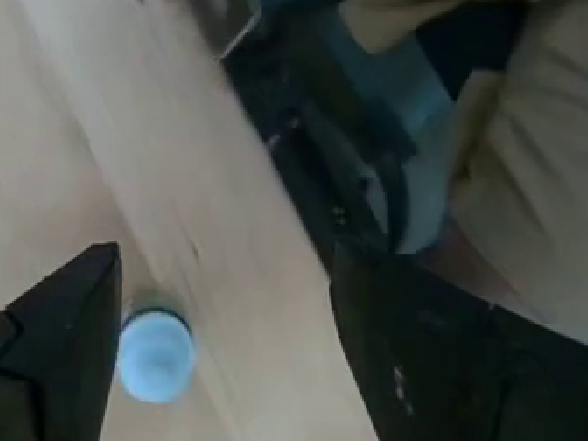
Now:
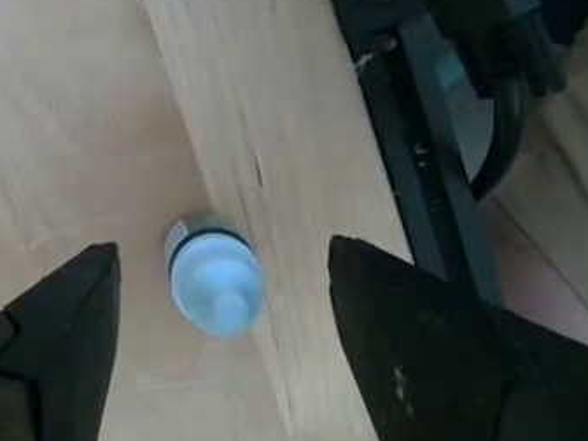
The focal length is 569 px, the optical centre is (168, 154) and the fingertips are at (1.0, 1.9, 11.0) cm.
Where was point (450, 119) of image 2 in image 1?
[357, 184]
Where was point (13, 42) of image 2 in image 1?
out of view
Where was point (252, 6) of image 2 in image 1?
[169, 107]
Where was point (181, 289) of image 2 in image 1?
[124, 364]
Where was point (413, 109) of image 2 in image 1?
[324, 176]
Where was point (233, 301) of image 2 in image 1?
[164, 373]
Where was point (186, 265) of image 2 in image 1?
[125, 344]
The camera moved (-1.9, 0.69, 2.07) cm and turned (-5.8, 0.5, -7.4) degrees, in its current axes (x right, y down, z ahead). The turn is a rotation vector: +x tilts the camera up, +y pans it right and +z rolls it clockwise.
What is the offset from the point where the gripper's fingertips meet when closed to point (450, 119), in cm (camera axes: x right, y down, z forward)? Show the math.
In image 1: (357, 184)
Lens distortion: small
Without the rotation = (357, 184) rotated by (5.8, -0.5, 7.4) degrees = (349, 150)
Parallax in x = 349 - 450 = -101 px
Pixels from centre = 349 - 168 = 181 px
Depth = (focal length × move right - pixels from centre × move ahead) / parallax = (569 × (-1.9) - 181 × 2.07) / (-101) = (-1081.1 - 374.67) / (-101) = -1455.77 / (-101) = 14.4 cm
Right of the camera = (x - centre x) × depth / focal length = (450 - 168) × 14.4 / 569 = 7.1 cm
Down from the camera = (y - centre y) × depth / focal length = (119 - 154) × 14.4 / 569 = -0.9 cm
From the fingertips = (right, down, depth) - fingertips = (7.1, -0.9, 14.4) - (1.0, 1.9, 11.0) = (6.1, -2.8, 3.4) cm
Between the fingers? no
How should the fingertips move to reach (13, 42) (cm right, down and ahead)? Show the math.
In image 1: out of view, so can't triangulate
Depth by eye ≈ 13.7 cm
Right of the camera = (x - centre x) × depth / focal length = (13 - 168) × 13.7 / 569 = -3.7 cm
Down from the camera = (y - centre y) × depth / focal length = (42 - 154) × 13.7 / 569 = -2.7 cm
From the fingertips = (right, down, depth) - fingertips = (-3.7, -2.7, 13.7) - (1.0, 1.9, 11.0) = (-4.7, -4.6, 2.7) cm
Between the fingers? no
